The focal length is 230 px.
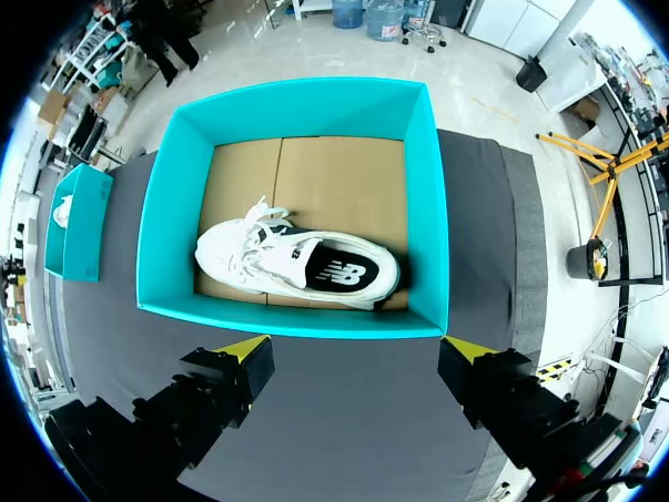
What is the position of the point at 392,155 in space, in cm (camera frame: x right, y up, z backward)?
(9.2, 15.8, -35.3)

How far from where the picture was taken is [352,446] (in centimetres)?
30.5

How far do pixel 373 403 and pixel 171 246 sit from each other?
400 millimetres

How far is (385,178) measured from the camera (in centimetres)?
34.9

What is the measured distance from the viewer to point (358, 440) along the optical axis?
0.306 metres

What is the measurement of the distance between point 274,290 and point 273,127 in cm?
26.4

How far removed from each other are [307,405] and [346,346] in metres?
0.128

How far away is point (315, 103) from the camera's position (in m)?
0.281

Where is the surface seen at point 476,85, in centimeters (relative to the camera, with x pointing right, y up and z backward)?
(104.3, 129.1, -120.1)

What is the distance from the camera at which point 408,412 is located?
307 mm

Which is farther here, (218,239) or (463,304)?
(463,304)

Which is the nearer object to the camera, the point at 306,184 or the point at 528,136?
the point at 306,184

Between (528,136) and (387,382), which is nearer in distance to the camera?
(387,382)

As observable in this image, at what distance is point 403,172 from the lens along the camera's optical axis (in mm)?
349

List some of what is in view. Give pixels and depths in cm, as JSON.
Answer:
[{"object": "white shoe", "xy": [298, 265], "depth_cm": 22.9}]

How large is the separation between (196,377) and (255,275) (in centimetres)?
18.8

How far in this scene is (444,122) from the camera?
1.163 m

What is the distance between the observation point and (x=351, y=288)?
0.288m
